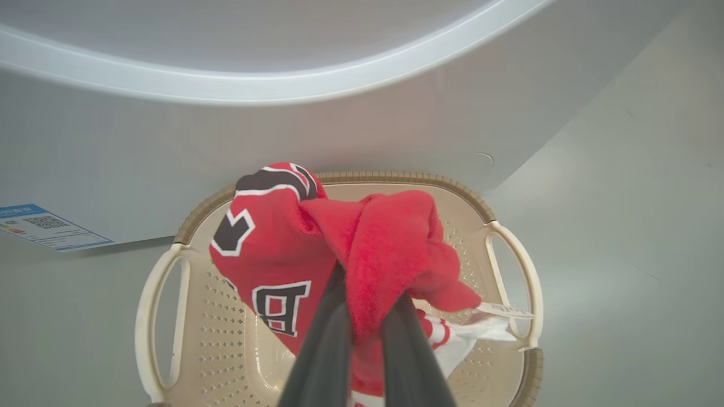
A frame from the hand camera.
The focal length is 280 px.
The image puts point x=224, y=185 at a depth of 10.6 inches.
